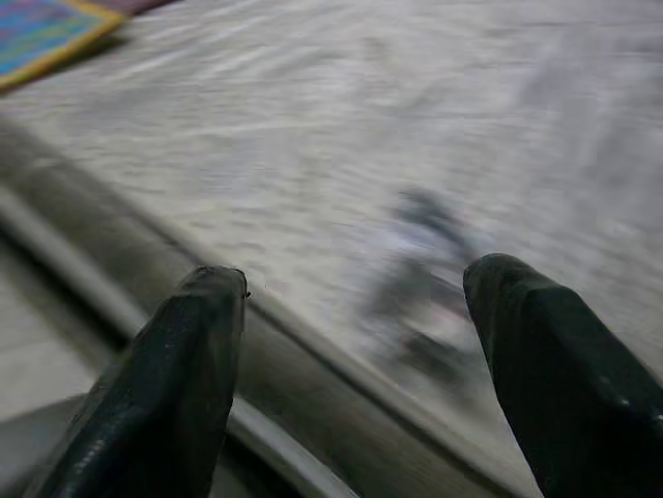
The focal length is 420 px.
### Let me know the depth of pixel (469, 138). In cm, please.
33.0 centimeters.

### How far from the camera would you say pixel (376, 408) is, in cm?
19.1 centimeters.

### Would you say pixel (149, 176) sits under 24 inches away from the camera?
Yes.

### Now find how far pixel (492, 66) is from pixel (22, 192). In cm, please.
46.2 centimeters.

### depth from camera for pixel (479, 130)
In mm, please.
338 millimeters.

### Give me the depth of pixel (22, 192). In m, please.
0.380 meters.

